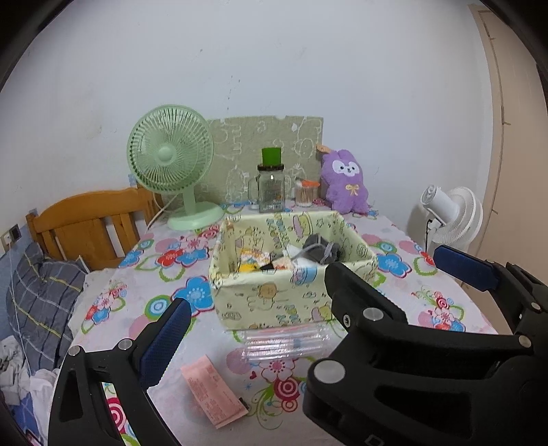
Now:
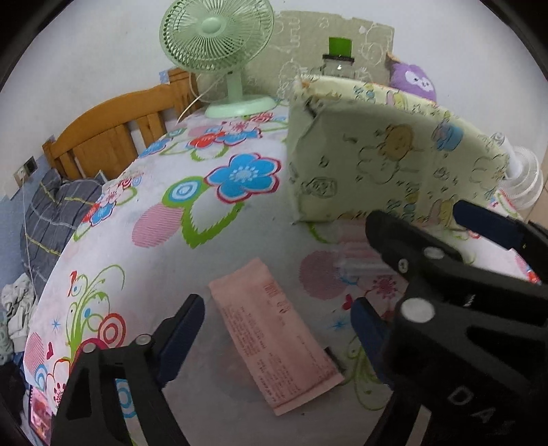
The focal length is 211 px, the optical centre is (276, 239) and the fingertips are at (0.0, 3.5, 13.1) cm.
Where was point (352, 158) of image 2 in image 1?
[244, 302]
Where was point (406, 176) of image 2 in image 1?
[281, 303]
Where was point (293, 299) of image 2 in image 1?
[222, 374]
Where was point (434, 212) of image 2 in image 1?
[315, 314]
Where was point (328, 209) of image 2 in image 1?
[240, 324]
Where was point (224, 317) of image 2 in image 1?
[188, 384]
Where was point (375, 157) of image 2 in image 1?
[257, 299]
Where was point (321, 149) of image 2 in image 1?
[225, 300]
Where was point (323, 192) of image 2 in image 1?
[234, 318]
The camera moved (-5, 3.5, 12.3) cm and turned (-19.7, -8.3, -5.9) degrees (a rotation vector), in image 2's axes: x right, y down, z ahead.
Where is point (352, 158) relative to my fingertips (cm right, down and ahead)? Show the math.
Match in image 1: (244, 302)
Lens distortion: too large to triangulate
Estimated depth: about 11.3 cm
Right of the camera: about 4.5 cm
Down from the camera: about -4.8 cm
Offset = (right, down, depth) - fingertips = (4.5, -4.8, 11.3) - (0.0, 3.5, 13.1) = (4.5, -8.3, -1.8) cm
Would closing now pinch that exact spot? no
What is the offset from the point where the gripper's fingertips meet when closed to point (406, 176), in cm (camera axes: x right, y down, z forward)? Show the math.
Match in image 1: (281, 303)
Lens distortion: too large to triangulate
Estimated depth: about 11.8 cm
Right of the camera: about 8.7 cm
Down from the camera: about -4.2 cm
Offset = (right, down, depth) - fingertips = (8.7, -4.2, 11.8) - (0.0, 3.5, 13.1) = (8.7, -7.7, -1.3) cm
Would closing now pinch that exact spot? no
